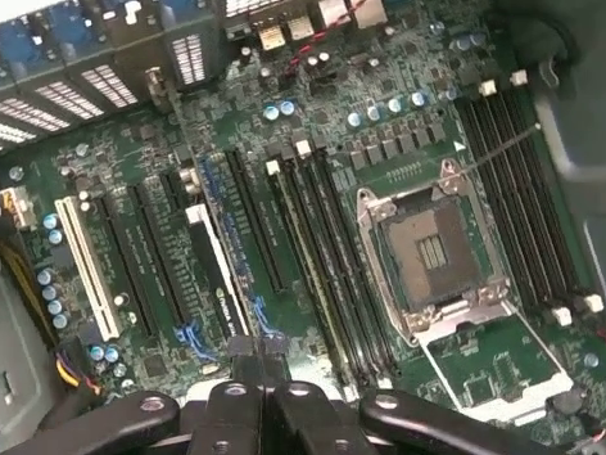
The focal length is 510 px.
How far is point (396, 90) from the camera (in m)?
0.31
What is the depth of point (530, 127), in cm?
31.1
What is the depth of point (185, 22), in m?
0.20
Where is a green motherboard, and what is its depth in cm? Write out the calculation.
Location: (340, 206)
Endpoints: (91, 368), (554, 181)
Apparent span = √((554 − 91)² + (368 − 181)²) = 499 px
True span ≈ 30.6 cm
Distance = focal length × true span / apparent span = 510 × 30.6 / 499 = 31.3 cm
